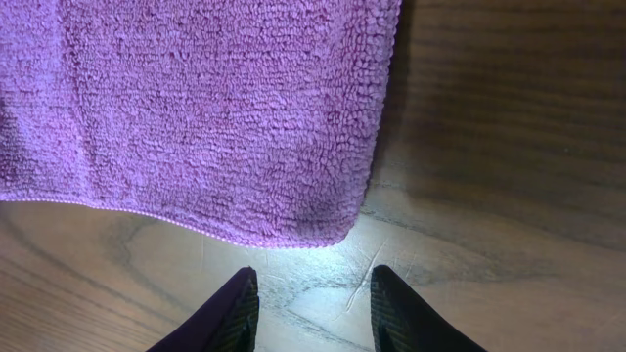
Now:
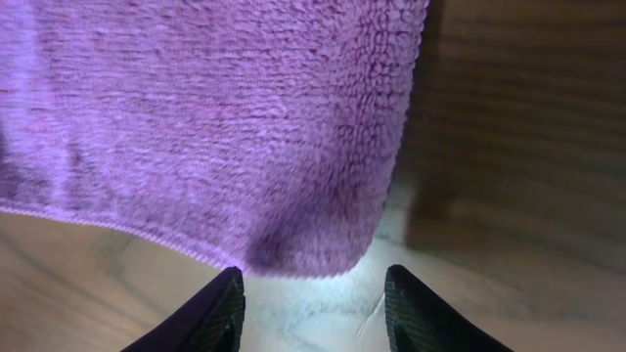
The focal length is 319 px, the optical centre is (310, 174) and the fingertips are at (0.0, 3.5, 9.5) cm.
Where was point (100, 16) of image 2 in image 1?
[121, 24]
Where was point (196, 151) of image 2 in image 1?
[204, 141]
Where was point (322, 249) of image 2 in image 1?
[315, 219]
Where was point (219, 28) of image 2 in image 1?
[226, 34]
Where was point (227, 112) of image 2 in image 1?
[232, 106]
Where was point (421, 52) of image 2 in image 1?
[394, 51]
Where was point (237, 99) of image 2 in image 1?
[241, 94]
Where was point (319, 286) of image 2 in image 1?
[312, 261]
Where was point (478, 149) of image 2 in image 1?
[446, 133]
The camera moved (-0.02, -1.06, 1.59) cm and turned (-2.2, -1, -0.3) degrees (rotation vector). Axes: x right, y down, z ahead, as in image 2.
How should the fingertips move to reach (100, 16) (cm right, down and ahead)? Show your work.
In image 1: (121, 24)
Lens distortion: small
Corrected for the turn = (121, 24) rotated by (2.2, 1, 0.3) degrees = (126, 9)
Parallax in x = 126 - 100 = 26 px
Pixels from centre = 126 - 310 = -184 px
Depth = (focal length * move right - pixels from centre * move ahead) / parallax = (319 * (-0.02) - (-184) * 1.59) / 26 = (-6.38 - (-292.56)) / 26 = 286.18 / 26 = 11.0 cm
Right of the camera: about -7.3 cm
Down from the camera: about -5.6 cm
From the fingertips = (right, down, depth) - fingertips = (-7.3, -5.6, 11.0) - (0.0, 3.5, 9.5) = (-7.3, -9.1, 1.5) cm
If I closed now, would that point be between the fingertips? no
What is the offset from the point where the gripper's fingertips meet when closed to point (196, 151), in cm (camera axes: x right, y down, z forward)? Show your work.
In image 1: (204, 141)
Lens distortion: small
Corrected for the turn = (204, 141) rotated by (2.2, 1, 0.3) degrees = (210, 128)
Parallax in y = 128 - 151 = -23 px
Pixels from centre = 128 - 174 = -46 px
Depth = (focal length * move down - pixels from centre * move ahead) / parallax = (319 * (-1.06) - (-46) * 1.59) / (-23) = (-338.14 - (-73.14)) / (-23) = -265 / (-23) = 11.5 cm
Right of the camera = (x - centre x) * depth / focal length = (196 - 310) * 11.5 / 319 = -4.1 cm
Down from the camera = (y - centre y) * depth / focal length = (151 - 174) * 11.5 / 319 = -0.8 cm
From the fingertips = (right, down, depth) - fingertips = (-4.1, -0.8, 11.5) - (0.0, 3.5, 9.5) = (-4.1, -4.3, 2.0) cm
If I closed now, would that point be between the fingertips? no
